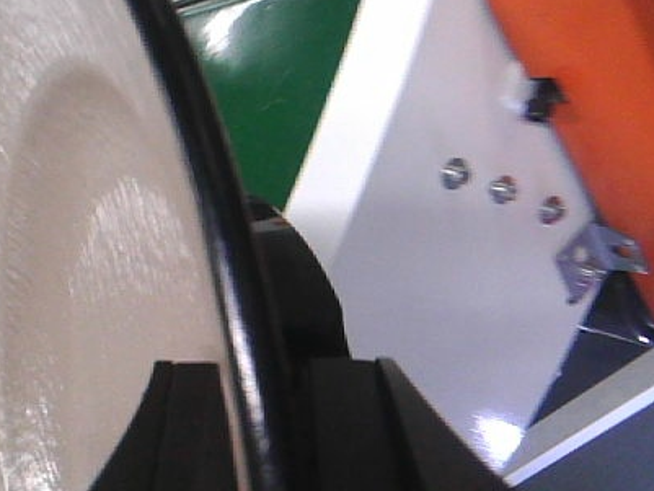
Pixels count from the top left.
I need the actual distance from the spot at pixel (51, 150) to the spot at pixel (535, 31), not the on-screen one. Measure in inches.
11 inches
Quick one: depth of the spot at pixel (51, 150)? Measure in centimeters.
20 centimeters
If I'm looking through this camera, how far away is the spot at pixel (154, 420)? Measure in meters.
0.09 meters
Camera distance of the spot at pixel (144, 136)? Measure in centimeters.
16 centimeters
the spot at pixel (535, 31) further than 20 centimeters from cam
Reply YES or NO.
YES
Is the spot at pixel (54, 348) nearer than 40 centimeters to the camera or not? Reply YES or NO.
YES
